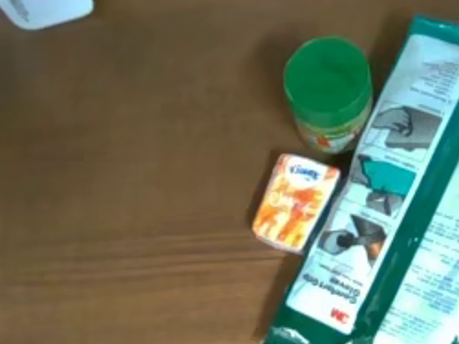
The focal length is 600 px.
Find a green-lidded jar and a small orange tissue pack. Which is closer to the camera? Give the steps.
Green-lidded jar: at (328, 72), depth ≈ 45.2 cm
Small orange tissue pack: at (304, 180), depth ≈ 49.9 cm
Comparison: 45.2 < 49.9
Closer to the camera: green-lidded jar
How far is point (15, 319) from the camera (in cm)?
55.1
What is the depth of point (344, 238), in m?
0.464
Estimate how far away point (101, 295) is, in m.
0.540
